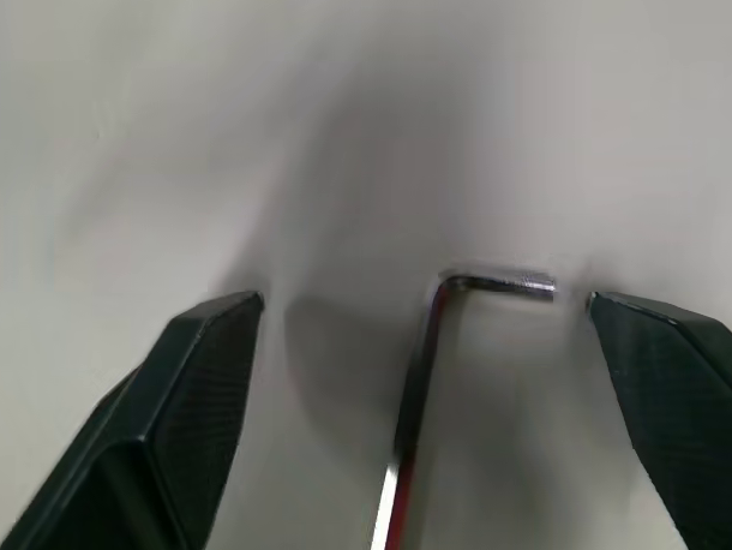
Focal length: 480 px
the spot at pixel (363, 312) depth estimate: 104 mm
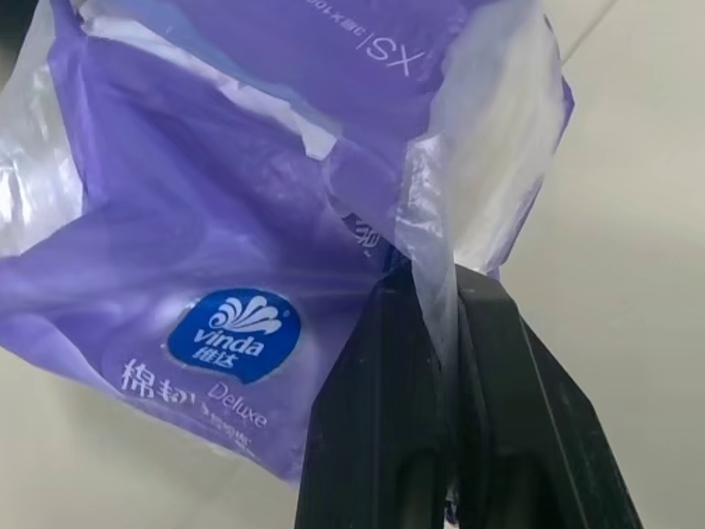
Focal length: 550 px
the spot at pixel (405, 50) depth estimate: 116 mm
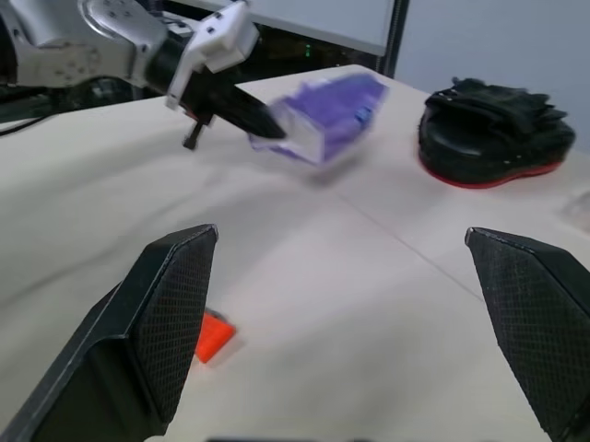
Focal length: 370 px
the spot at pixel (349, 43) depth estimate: 1024 mm
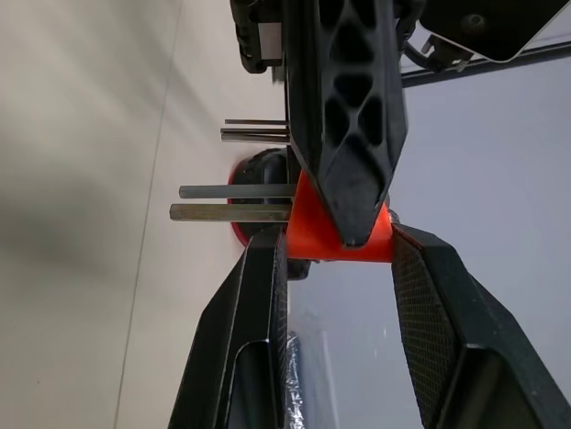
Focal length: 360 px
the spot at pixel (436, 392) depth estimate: 65 mm
